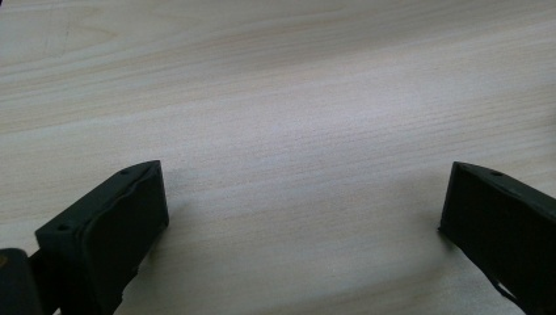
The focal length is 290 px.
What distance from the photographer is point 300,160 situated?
4.33 inches

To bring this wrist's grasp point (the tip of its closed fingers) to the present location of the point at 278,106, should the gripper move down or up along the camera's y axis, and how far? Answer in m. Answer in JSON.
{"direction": "up", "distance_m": 0.029}

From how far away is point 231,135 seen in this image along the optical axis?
11.5cm

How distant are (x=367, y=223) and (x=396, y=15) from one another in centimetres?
11.2

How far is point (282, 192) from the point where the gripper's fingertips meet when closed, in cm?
1.3

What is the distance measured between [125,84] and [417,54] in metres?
0.136

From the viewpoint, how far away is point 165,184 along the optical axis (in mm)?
106

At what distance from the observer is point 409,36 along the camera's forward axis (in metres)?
0.140

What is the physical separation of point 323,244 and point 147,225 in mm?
56

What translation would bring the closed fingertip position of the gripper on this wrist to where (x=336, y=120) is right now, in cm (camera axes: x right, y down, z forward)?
(1.5, -2.3, 0.5)

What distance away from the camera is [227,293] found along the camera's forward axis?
0.090 metres

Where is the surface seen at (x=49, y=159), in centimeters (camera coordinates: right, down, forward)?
(-9.0, 0.1, 11.0)

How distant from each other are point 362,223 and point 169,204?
69mm

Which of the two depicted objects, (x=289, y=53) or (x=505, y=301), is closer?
(x=505, y=301)

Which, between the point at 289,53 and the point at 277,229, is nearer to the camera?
the point at 277,229

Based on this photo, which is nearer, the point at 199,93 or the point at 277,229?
the point at 277,229

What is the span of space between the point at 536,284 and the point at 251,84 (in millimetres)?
111

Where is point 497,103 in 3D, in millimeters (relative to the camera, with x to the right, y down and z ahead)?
(95, -24, 122)

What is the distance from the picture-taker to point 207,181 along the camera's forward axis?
0.349 feet

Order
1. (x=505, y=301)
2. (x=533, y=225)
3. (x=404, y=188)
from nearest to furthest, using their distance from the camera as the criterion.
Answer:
(x=533, y=225)
(x=505, y=301)
(x=404, y=188)

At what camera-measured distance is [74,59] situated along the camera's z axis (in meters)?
0.133

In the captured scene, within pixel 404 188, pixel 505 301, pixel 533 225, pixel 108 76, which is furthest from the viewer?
pixel 108 76

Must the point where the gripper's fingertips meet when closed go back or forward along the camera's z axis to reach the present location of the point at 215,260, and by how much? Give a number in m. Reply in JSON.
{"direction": "back", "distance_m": 0.019}

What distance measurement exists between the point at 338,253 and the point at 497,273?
0.043 metres

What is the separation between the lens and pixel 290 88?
12.6 centimetres

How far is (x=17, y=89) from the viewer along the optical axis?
0.125 m

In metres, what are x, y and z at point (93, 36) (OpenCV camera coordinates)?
(-0.092, -0.060, 0.140)
